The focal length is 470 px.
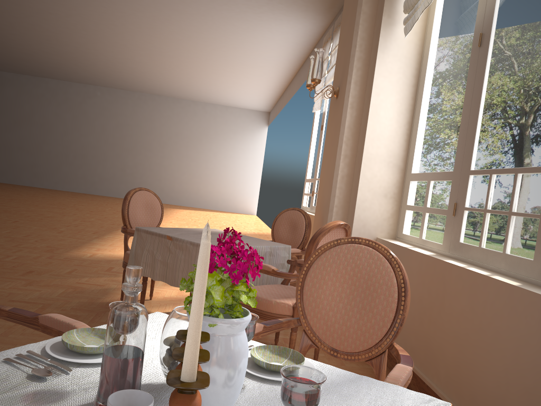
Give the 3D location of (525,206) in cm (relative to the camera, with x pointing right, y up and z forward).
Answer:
(117, 1, 216)

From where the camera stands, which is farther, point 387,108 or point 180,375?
point 387,108

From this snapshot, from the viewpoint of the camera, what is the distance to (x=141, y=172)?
17.6 metres

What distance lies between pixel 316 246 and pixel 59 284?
2578 mm

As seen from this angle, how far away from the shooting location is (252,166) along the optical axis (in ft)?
59.2

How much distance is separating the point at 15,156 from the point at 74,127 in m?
2.38

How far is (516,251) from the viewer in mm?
2176

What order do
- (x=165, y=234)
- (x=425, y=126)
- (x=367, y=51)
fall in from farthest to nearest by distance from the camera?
(x=367, y=51)
(x=425, y=126)
(x=165, y=234)

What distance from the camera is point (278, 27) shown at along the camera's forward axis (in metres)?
8.55

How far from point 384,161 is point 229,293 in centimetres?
307

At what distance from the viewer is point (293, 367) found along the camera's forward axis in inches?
25.5

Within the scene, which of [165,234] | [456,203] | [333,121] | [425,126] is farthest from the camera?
[333,121]

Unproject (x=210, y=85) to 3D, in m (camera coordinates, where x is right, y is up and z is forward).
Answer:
(-1.86, 3.81, 14.54)

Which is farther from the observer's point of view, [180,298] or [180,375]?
[180,298]

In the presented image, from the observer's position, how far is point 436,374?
2441 millimetres

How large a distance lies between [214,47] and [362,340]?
9.82 m

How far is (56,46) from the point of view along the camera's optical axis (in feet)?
40.0

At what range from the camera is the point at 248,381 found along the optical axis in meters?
0.91

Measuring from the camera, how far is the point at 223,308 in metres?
0.73

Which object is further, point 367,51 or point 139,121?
point 139,121

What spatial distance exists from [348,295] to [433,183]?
1824 millimetres

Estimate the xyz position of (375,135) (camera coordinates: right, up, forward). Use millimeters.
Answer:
(803, 561, 3571)

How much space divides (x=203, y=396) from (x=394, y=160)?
3.16 metres
